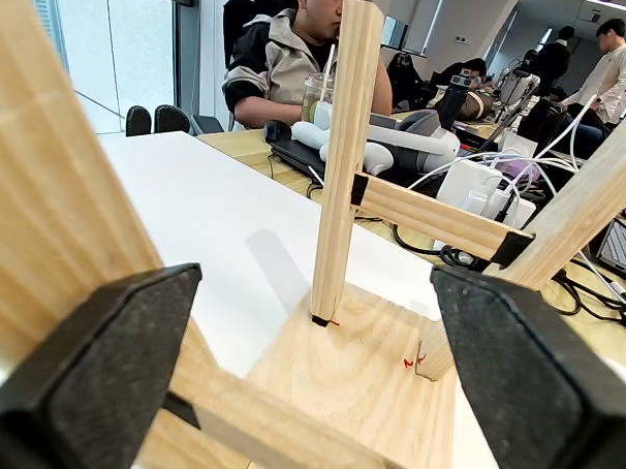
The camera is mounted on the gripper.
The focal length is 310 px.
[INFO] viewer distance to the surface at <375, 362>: 23 cm
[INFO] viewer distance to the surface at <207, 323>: 23 cm
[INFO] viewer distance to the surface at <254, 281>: 28 cm
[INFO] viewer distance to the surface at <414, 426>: 20 cm
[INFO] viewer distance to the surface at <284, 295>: 27 cm
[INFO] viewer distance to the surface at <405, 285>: 32 cm
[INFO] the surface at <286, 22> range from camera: 96 cm
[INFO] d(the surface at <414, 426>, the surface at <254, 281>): 17 cm
